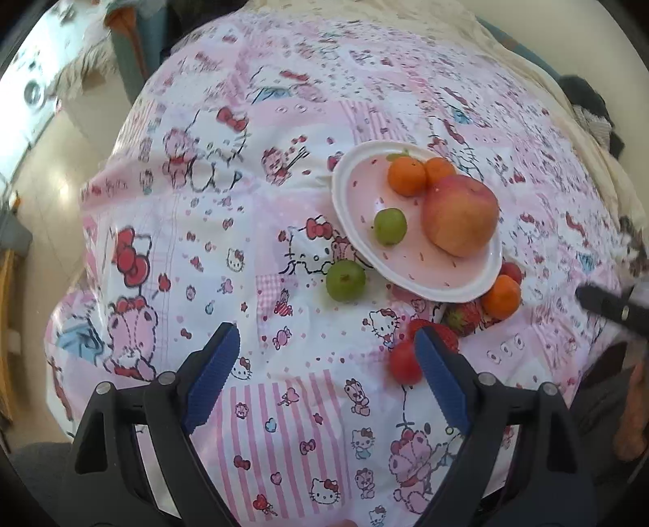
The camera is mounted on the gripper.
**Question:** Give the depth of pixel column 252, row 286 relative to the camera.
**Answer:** 7.3 inches.

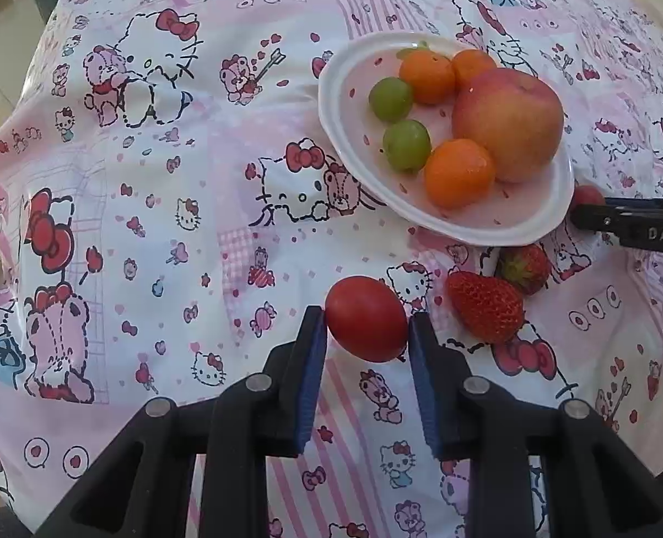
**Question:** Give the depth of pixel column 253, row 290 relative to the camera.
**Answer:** 6.9 inches.

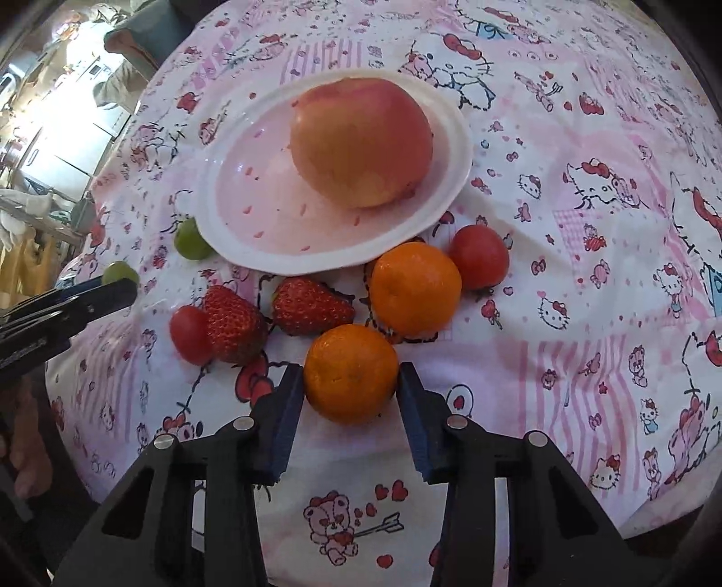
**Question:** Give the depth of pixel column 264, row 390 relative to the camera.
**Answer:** 5.7 inches.

